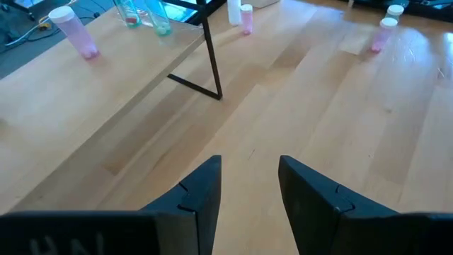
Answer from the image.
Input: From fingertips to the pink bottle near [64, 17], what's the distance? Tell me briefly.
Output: Around 306 mm to the pink bottle near [64, 17].
